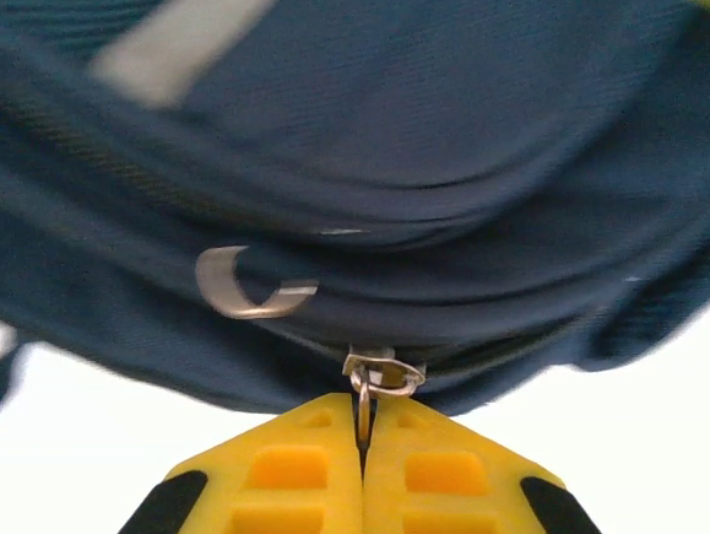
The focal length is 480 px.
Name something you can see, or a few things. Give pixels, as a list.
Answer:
- backpack (459,130)

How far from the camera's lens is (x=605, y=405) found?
23.5cm

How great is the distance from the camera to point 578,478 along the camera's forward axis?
0.784 feet

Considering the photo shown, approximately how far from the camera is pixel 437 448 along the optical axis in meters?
0.071

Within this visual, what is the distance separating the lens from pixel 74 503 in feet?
0.605

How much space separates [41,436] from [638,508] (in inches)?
11.31

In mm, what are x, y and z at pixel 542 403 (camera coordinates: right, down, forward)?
(89, 65, 226)

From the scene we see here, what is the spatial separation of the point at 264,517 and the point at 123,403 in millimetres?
148

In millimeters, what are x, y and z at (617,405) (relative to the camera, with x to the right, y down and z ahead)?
(131, 69, 236)

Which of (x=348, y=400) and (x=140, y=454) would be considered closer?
(x=348, y=400)

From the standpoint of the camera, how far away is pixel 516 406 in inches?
8.79

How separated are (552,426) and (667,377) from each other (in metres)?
0.068

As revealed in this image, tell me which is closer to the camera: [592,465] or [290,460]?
[290,460]

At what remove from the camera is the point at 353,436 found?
0.242 feet

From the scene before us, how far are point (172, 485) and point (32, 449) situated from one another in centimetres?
15.7

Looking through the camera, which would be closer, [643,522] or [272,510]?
[272,510]

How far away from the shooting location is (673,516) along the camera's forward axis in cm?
25.9

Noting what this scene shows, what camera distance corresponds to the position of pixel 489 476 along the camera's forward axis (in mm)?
63
